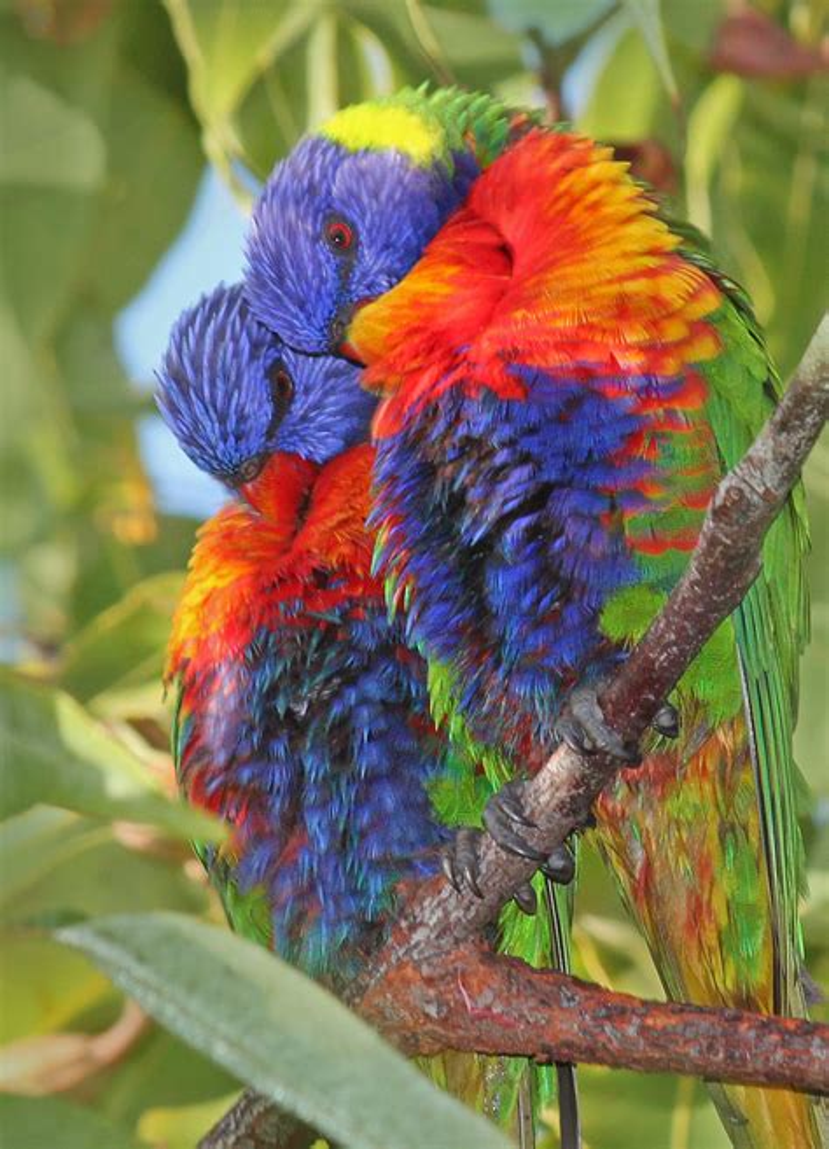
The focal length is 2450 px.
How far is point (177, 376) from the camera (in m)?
0.519
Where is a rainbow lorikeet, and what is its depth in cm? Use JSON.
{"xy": [562, 494], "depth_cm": 43.0}
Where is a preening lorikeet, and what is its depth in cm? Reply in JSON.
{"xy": [306, 672], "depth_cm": 48.3}
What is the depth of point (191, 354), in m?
0.518
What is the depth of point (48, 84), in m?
0.512
